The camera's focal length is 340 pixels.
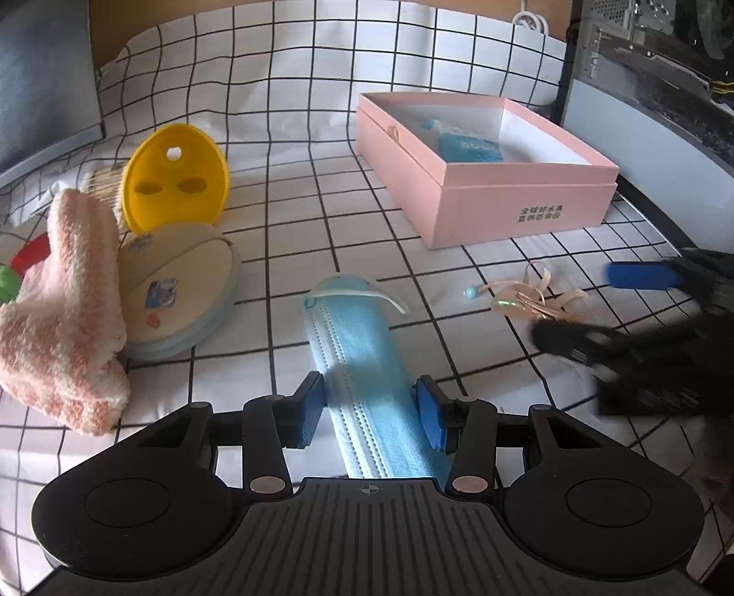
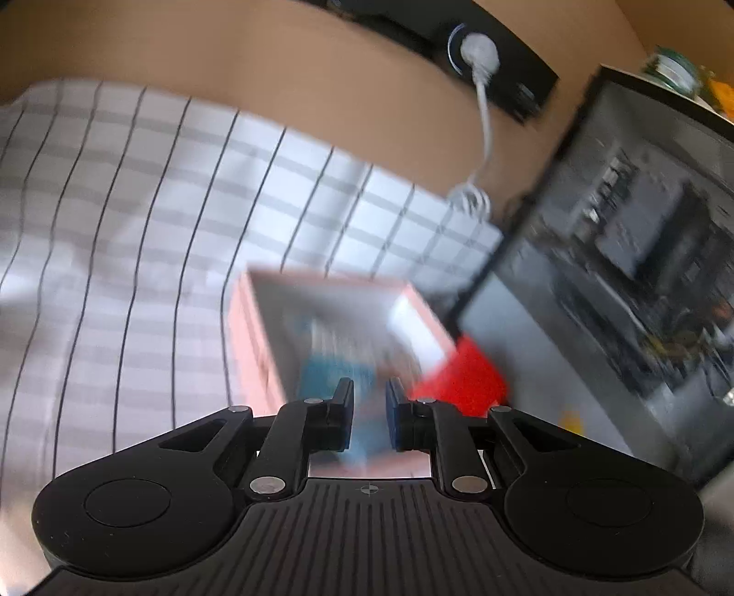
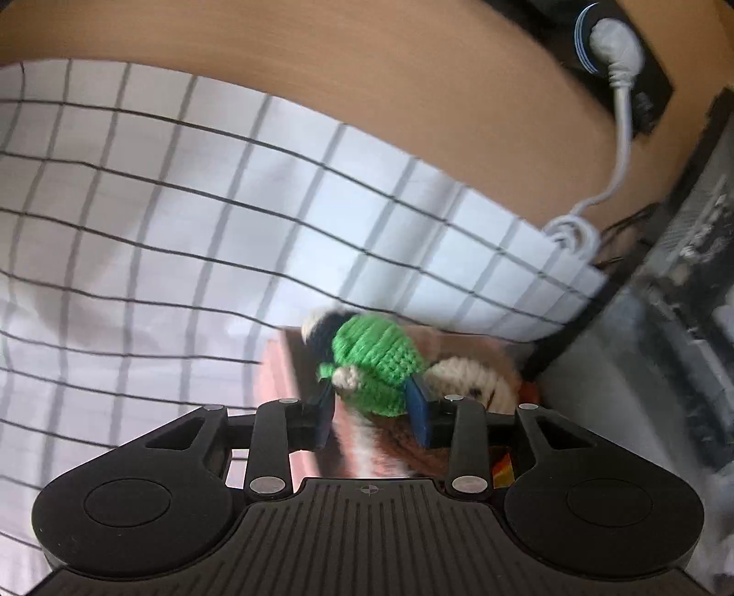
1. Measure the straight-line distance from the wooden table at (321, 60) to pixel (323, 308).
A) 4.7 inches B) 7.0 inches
B
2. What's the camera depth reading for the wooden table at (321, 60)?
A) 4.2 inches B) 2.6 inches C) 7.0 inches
C
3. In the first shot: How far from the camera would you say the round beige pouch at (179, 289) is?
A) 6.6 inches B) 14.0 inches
A
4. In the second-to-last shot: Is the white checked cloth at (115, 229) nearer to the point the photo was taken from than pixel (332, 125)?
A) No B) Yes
B
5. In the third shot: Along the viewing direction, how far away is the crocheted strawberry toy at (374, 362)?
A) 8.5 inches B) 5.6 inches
B
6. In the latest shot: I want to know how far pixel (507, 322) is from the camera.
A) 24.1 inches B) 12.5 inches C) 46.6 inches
B
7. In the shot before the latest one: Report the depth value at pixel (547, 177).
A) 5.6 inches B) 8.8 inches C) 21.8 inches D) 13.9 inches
D
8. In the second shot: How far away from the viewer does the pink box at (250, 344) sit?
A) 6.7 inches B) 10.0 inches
B
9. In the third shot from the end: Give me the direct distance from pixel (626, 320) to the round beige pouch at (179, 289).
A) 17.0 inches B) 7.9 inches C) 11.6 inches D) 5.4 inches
C
